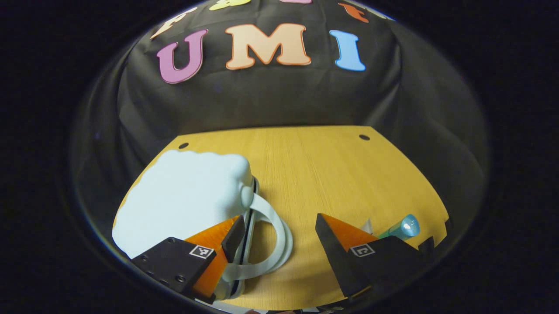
Operator: How much is the distance from the wooden table seen at [305, 165] to the surface at [201, 241]?
Robot: about 36.1 centimetres
Operator: Which one is less deep in the scene, the surface at [286, 210] or the wooden table seen at [305, 165]?
Robot: the surface at [286, 210]
Operator: Which of the surface at [216, 145] and the surface at [201, 241] is at the front, depth-wise?
Robot: the surface at [201, 241]
Operator: please estimate depth for the surface at [295, 159]
Robot: about 43.6 centimetres
Operator: How far off is the surface at [264, 265] from whoever took this picture?
Robot: about 15.4 centimetres
Operator: Tell me the distance between the camera and the surface at [333, 65].
Robot: about 43.5 centimetres
